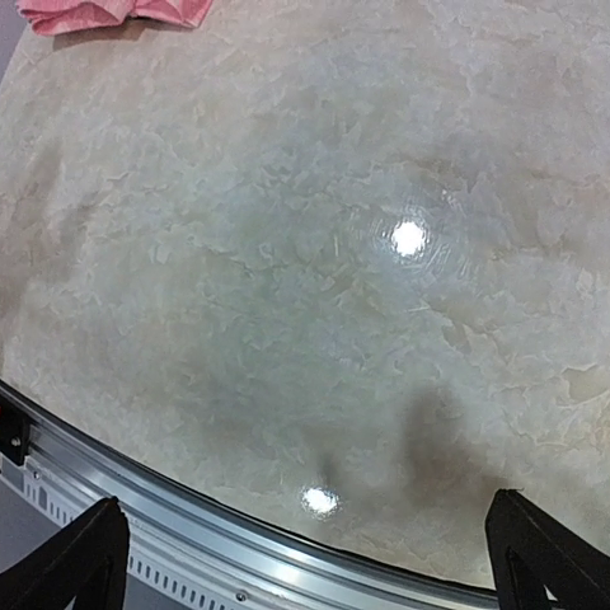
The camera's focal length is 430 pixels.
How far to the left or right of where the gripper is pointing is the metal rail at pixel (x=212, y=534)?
Should be 0.085 m to the left.
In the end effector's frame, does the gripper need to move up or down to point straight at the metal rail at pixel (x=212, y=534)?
Move the gripper down.
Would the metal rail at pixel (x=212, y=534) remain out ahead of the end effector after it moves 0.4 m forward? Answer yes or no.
no
